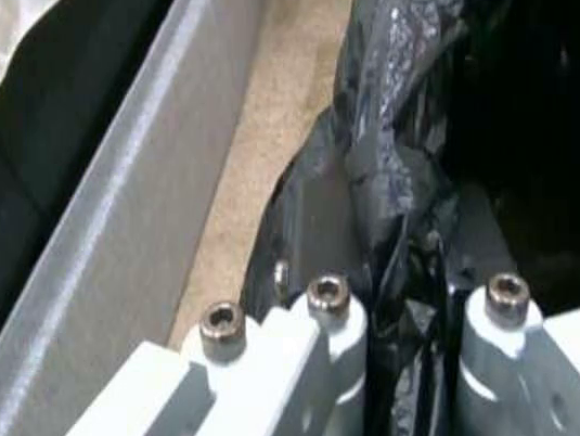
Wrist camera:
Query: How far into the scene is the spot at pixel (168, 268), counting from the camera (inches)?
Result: 25.6 in
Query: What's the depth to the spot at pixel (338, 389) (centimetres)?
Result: 9.1 cm
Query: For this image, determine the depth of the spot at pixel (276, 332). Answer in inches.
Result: 3.4 in
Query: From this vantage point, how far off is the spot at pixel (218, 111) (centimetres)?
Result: 79.1 cm
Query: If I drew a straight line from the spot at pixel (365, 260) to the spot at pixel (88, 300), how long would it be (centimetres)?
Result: 46.7 cm
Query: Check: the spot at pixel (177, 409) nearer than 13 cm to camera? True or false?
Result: True
